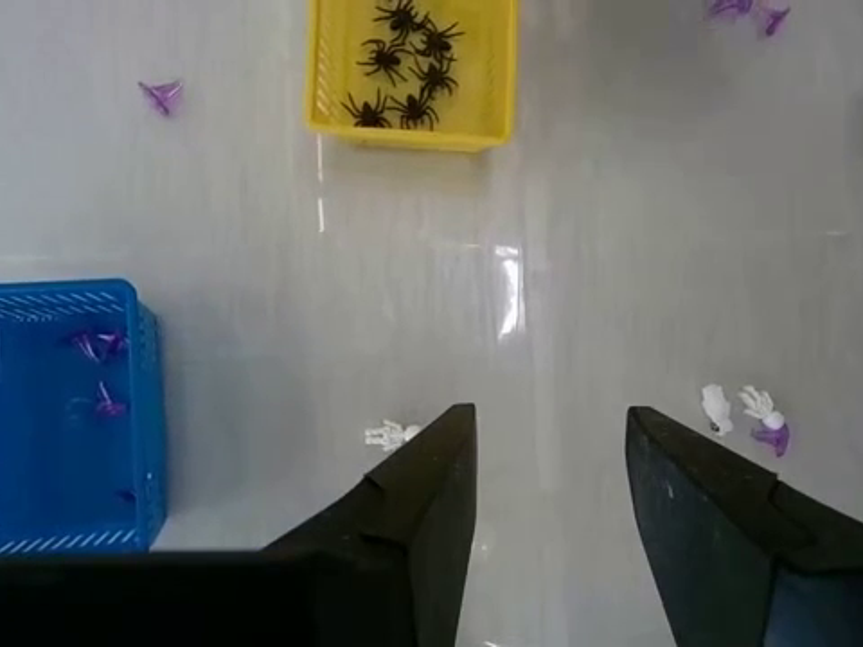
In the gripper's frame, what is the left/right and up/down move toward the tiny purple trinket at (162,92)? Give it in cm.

Go 21.8 centimeters to the left and 7.1 centimeters up.

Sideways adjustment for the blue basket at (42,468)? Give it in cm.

Looks like 27.6 centimeters to the left.

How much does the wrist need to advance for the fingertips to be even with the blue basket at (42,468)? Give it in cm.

About 18.8 centimeters.

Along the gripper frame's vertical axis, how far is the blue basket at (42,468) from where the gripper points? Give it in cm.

The up/down move of the end effector in its own frame that lines it up with the blue basket at (42,468) is 13.4 centimeters down.

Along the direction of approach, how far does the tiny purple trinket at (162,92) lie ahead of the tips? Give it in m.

0.282 meters or so.

